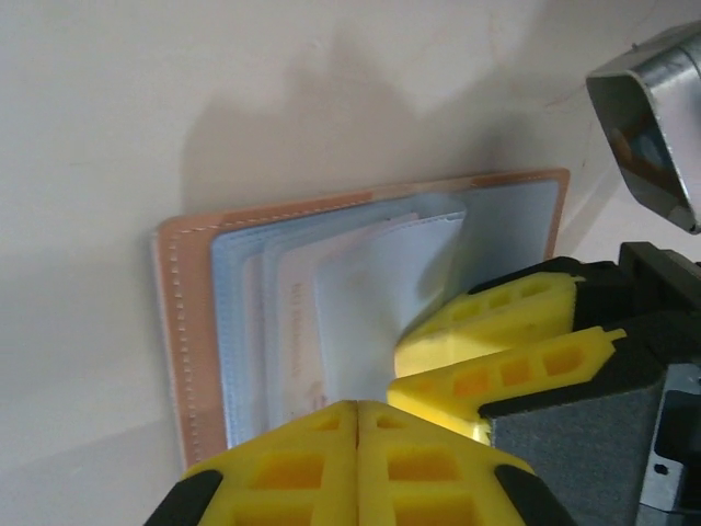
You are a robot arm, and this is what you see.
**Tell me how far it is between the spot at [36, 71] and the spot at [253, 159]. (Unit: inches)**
approx. 1.7 inches

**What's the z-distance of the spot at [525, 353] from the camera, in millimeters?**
approx. 112 millimeters

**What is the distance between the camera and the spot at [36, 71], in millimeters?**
approx. 74 millimeters

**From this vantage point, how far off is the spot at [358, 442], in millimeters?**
approx. 72 millimeters

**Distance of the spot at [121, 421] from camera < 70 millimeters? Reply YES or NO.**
NO

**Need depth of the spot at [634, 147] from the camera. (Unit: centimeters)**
approx. 11.6 centimeters

